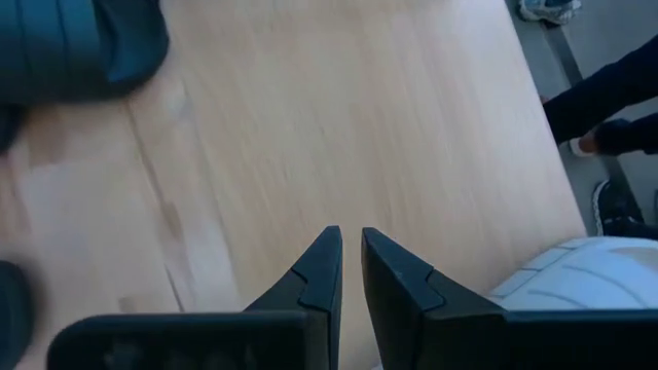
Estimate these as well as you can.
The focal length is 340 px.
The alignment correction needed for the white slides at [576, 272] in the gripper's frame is 10.7 cm right and 3.9 cm down.
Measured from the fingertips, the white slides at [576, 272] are 12.0 cm away.
